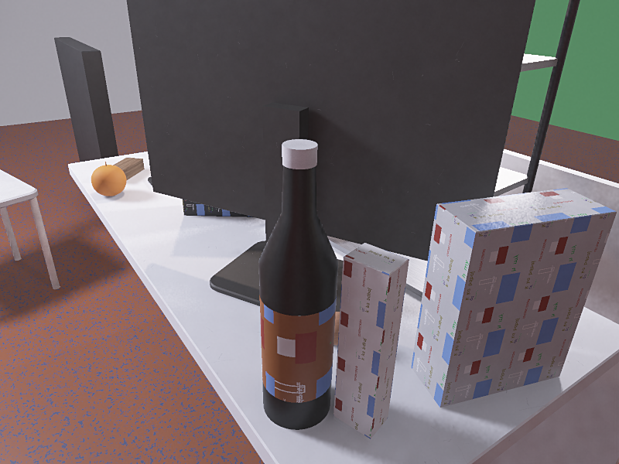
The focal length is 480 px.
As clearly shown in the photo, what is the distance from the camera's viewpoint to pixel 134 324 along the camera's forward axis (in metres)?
1.884

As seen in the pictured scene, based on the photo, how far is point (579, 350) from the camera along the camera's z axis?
0.628 metres

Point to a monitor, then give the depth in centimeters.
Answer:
(336, 87), 59.3 centimeters

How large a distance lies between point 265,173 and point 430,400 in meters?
0.361

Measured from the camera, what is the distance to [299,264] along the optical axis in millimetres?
420

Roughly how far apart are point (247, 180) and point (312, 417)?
360 mm

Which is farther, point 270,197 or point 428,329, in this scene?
point 270,197

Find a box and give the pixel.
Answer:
(368, 336)

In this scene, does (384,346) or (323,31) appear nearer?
(384,346)

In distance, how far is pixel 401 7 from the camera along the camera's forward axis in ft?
1.711

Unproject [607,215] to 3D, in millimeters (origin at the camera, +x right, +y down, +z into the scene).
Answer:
(300, -17, 480)

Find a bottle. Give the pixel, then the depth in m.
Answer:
[298, 300], 0.430 m

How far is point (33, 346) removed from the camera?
1.756m

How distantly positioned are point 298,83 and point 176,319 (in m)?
0.365

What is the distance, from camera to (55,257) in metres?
2.324

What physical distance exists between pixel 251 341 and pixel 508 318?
0.319 m

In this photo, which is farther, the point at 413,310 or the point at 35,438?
the point at 35,438

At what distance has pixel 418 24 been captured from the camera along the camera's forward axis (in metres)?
0.520

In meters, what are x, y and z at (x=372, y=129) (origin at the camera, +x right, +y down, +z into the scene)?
(0.079, -0.128, 0.593)

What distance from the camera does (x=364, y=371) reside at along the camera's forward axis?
18.35 inches
